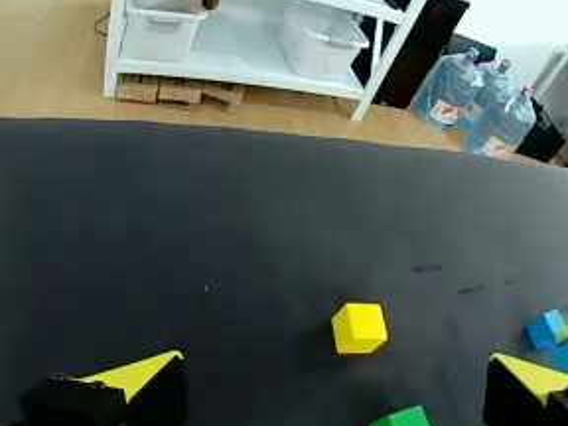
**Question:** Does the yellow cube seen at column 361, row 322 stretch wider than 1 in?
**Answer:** yes

